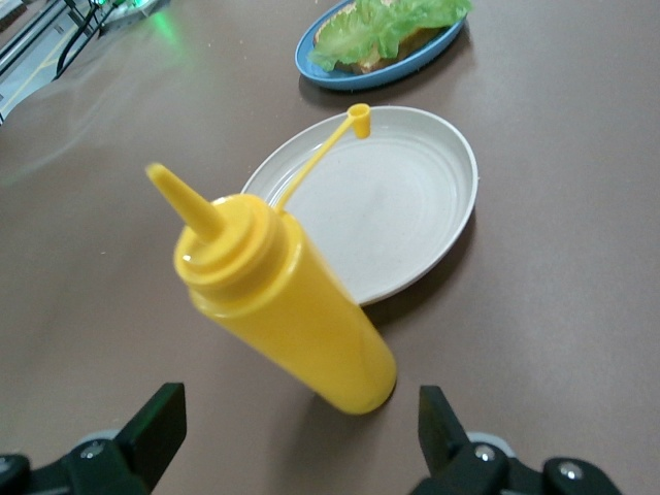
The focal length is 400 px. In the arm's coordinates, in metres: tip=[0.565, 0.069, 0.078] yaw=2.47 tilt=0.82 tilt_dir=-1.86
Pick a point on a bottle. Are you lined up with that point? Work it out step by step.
Bottle: pixel (284, 300)
Going straight down, the gripper lands at: (366, 432)
Offset right in the image ≈ 0.015 m (measured in the arm's xy plane; from this camera angle, the point appears left of the landing spot)
Offset up in the image ≈ 0.015 m
Image right, in the arm's axes = (cos(yaw), sin(yaw)) = (cos(2.47), sin(2.47)) = (-0.783, 0.622)
Image up, in the arm's axes = (-sin(yaw), cos(yaw)) = (-0.622, -0.783)
Move = offset right * image right + offset up * image up = 0.015 * (-0.783, 0.622) + 0.015 * (-0.622, -0.783) = (-0.021, -0.002) m
Goal = tip + move = (0.565, 0.069) + (-0.021, -0.002) = (0.544, 0.067) m
Length of the move = sqrt((-0.021)^2 + (-0.002)^2) = 0.021 m
Lined up (within 0.02 m)? 0.021 >= 0.02, so no
